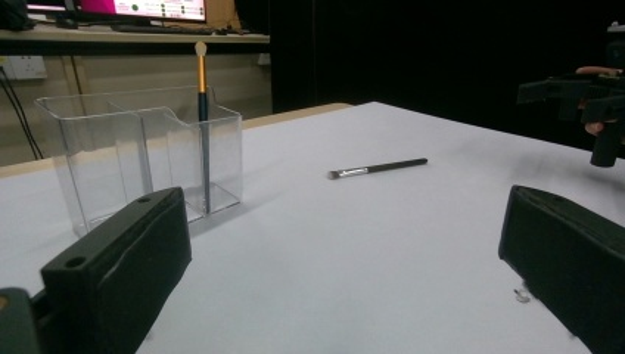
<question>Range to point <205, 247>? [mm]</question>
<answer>246 millimeters</answer>
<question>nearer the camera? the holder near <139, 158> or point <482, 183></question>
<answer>The holder near <139, 158></answer>
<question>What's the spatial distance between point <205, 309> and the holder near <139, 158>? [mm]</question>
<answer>109 millimeters</answer>
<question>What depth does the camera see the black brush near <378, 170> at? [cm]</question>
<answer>39.9 centimeters</answer>
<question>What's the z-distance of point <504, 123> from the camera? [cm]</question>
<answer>111.8 centimeters</answer>
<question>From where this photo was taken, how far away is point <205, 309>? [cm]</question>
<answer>19.4 centimeters</answer>
